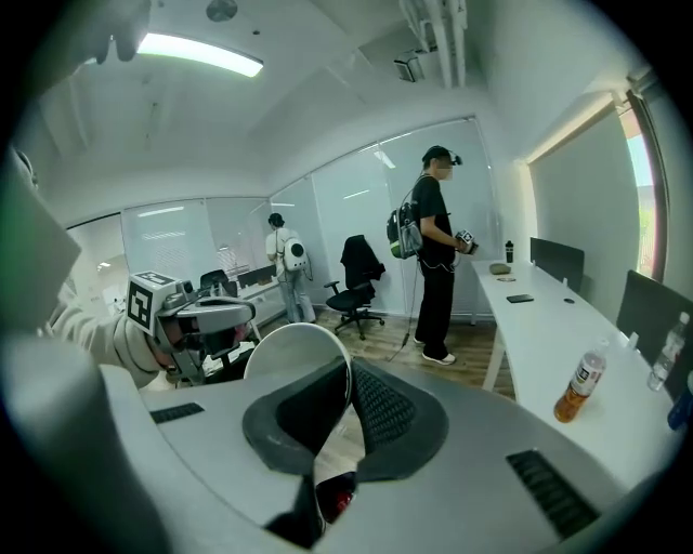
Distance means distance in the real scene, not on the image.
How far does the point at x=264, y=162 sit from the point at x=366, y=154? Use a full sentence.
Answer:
The 3D distance between the point at x=366, y=154 and the point at x=264, y=162 comes to 2.20 meters.
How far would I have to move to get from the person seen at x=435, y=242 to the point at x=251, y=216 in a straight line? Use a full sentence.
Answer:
The point at x=251, y=216 lies at a distance from the person seen at x=435, y=242 of about 2.91 meters.
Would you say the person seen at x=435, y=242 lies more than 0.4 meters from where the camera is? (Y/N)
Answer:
Y
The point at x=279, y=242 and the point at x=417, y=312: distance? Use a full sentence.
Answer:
The Euclidean distance from the point at x=279, y=242 to the point at x=417, y=312 measures 2.08 meters.
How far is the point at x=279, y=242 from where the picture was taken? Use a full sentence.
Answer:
The distance between the lens and the point at x=279, y=242 is 2.13 meters.
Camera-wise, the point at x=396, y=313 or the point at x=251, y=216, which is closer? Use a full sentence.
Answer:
Looking at the point at x=396, y=313 and the point at x=251, y=216, the camera sits closer to the point at x=396, y=313.
